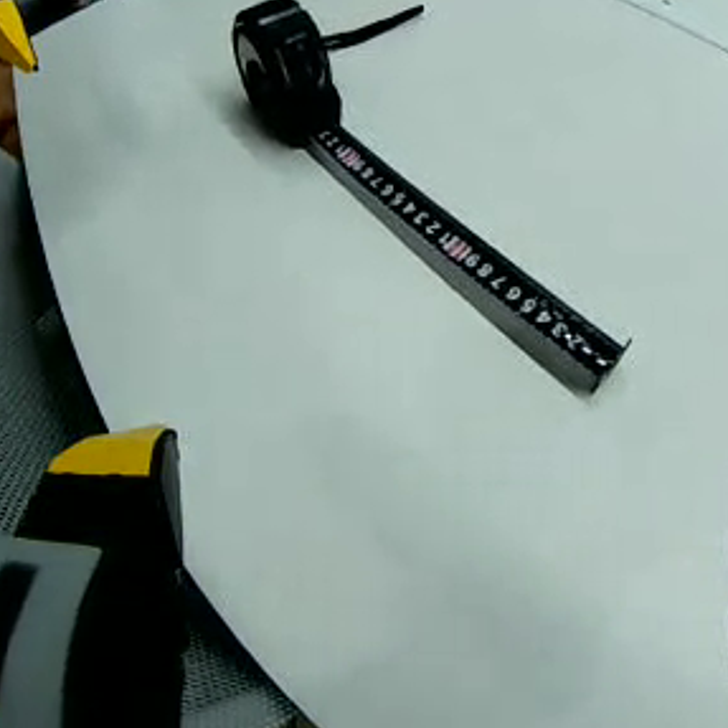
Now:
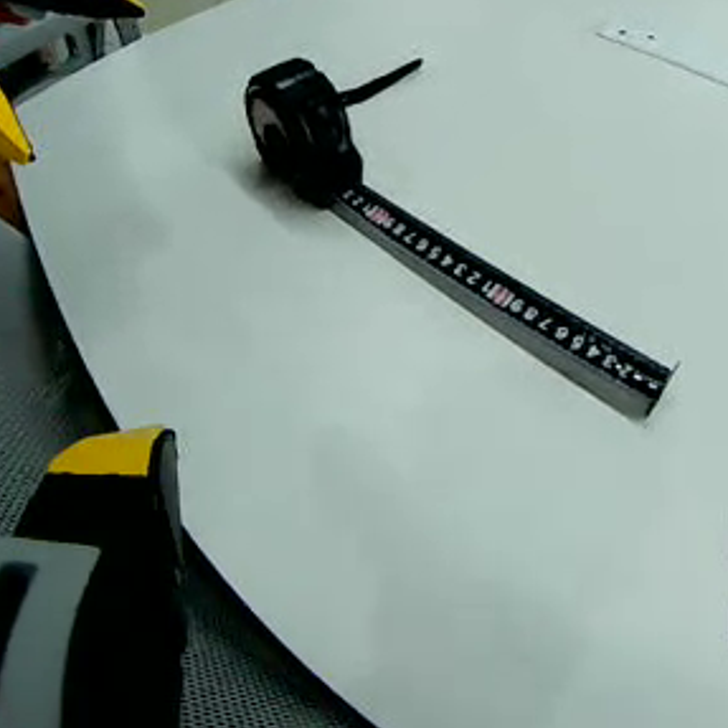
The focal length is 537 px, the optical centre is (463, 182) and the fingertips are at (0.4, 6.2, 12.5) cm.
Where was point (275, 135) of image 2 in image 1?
[256, 71]
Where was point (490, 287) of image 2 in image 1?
[448, 239]
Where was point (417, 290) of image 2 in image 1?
[378, 237]
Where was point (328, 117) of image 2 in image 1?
[305, 56]
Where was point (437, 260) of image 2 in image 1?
[400, 206]
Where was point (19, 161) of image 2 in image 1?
[22, 69]
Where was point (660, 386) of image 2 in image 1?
[610, 363]
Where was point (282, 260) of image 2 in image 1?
[252, 196]
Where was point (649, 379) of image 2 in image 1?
[598, 354]
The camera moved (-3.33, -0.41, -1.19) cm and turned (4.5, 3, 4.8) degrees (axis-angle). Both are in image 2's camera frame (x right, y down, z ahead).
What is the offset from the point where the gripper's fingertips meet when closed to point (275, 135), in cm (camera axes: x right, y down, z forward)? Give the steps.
Same point in image 1: (256, 71)
Lens distortion: too large to triangulate
Depth ≈ 34.3 cm
Right of the camera ≈ -12.6 cm
Down from the camera ≈ -3.1 cm
Offset = (right, down, depth) - fingertips = (-12.6, -3.1, 34.3) - (0.4, 6.2, 12.5) = (-13.0, -9.3, 21.8) cm
Between the fingers? no
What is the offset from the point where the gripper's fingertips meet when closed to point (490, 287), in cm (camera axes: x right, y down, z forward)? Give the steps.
Same point in image 1: (448, 239)
Lens distortion: small
Without the rotation = (448, 239) rotated by (-4.5, -3, -4.8) degrees = (426, 285)
Parallax in x = 426 - 490 = -64 px
Pixels from centre = 426 - 463 = -37 px
Depth = (focal length * move right - pixels from centre * move ahead) / parallax = (537 * (-3.33) - (-37) * (-1.19)) / (-64) = (-1788.21 - 44.03) / (-64) = -1832.24 / (-64) = 28.6 cm
Right of the camera = (x - centre x) * depth / focal length = (490 - 463) * 28.6 / 537 = 1.4 cm
Down from the camera = (y - centre y) * depth / focal length = (287 - 182) * 28.6 / 537 = 5.6 cm
Offset = (right, down, depth) - fingertips = (1.4, 5.6, 28.6) - (0.4, 6.2, 12.5) = (1.0, -0.6, 16.1) cm
Between the fingers? no
